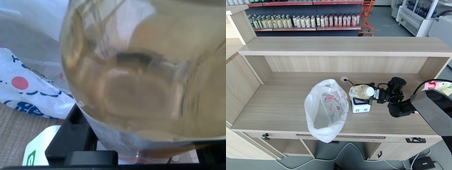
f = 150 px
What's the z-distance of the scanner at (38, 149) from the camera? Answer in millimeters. 153 mm
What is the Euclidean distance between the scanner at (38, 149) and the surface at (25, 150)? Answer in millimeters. 45 mm
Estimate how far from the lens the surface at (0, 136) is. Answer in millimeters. 179 mm
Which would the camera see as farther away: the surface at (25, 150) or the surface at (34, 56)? The surface at (34, 56)
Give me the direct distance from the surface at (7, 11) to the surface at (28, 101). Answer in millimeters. 184 mm
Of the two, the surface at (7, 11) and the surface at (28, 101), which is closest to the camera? The surface at (28, 101)
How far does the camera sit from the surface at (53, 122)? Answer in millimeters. 224 mm
